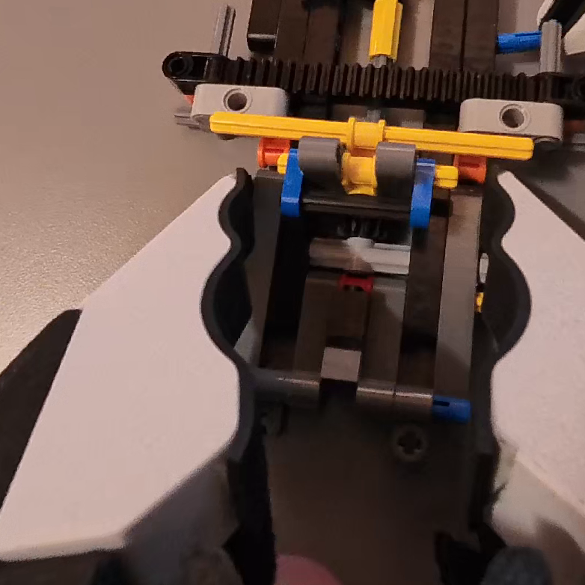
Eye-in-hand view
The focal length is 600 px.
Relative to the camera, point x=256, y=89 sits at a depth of 14.0 centimeters.
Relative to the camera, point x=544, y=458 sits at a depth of 6.8 centimeters.
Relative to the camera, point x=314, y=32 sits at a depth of 14.8 centimeters.
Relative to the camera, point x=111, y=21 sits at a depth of 16.9 centimeters.
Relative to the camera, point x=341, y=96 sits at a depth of 14.1 centimeters.
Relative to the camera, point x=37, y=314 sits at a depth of 16.2 centimeters.
